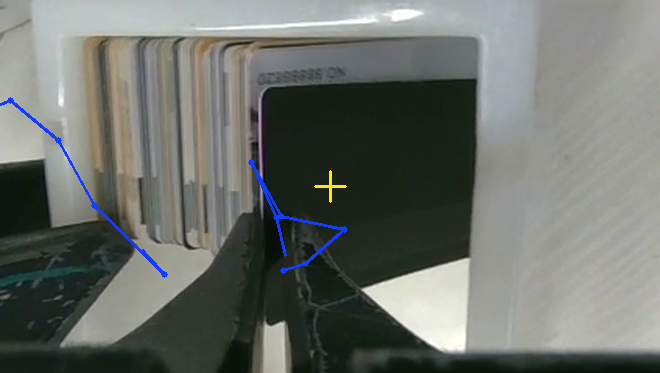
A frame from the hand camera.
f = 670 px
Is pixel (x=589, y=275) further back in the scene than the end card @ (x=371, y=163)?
yes

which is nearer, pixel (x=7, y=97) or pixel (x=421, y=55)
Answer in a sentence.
Of pixel (x=7, y=97) and pixel (x=421, y=55), the camera is closer to pixel (x=421, y=55).

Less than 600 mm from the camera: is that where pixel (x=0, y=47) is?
yes

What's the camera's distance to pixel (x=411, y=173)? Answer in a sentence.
In this image, the depth of pixel (x=411, y=173) is roughly 157 mm.

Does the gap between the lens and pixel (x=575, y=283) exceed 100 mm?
yes

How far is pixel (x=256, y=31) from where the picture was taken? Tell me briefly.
The picture puts pixel (x=256, y=31) at a depth of 148 mm.

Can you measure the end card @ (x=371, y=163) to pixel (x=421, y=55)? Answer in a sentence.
The 3D distance between the end card @ (x=371, y=163) and pixel (x=421, y=55) comes to 27 mm.

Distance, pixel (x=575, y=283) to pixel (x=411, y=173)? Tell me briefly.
As the crow flies, pixel (x=575, y=283) to pixel (x=411, y=173) is 88 mm.

